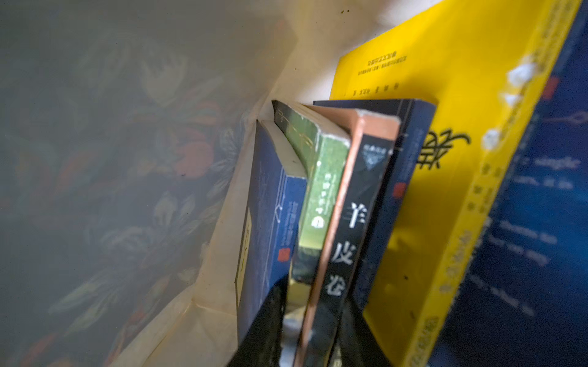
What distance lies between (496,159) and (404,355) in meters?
0.08

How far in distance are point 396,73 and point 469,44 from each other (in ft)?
0.12

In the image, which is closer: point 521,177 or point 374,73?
point 521,177

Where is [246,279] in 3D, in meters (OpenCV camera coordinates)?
(-0.040, 0.067, 0.147)

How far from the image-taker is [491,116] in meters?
0.07

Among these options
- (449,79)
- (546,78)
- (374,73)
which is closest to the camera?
(546,78)

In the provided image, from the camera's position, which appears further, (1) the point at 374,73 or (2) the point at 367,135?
(1) the point at 374,73

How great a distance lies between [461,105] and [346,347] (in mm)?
92

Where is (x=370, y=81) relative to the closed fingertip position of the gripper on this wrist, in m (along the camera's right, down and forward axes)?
(0.043, -0.109, 0.037)

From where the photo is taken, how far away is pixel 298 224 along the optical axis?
8.0 centimetres

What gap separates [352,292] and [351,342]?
0.03 metres

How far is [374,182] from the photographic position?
72 millimetres

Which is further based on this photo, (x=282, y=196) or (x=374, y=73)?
(x=374, y=73)

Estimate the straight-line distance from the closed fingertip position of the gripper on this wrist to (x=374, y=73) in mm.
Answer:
127

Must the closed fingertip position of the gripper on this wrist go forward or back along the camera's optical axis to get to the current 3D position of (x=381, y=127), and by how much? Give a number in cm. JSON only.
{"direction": "back", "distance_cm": 2.7}

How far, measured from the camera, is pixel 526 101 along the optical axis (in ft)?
0.21

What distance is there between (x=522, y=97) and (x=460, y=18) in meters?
0.04

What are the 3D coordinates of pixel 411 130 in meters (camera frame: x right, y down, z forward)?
(0.043, -0.018, 0.082)

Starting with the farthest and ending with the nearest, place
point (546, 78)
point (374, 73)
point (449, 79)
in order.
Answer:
1. point (374, 73)
2. point (449, 79)
3. point (546, 78)

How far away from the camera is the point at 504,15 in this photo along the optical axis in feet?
0.22

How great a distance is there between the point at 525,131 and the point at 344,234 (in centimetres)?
6.7

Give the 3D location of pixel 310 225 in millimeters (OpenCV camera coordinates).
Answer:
(3, 16, 76)

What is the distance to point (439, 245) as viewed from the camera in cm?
7.6

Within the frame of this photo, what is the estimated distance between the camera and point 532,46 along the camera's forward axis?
61 mm

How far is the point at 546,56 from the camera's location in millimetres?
60

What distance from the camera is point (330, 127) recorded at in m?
0.08
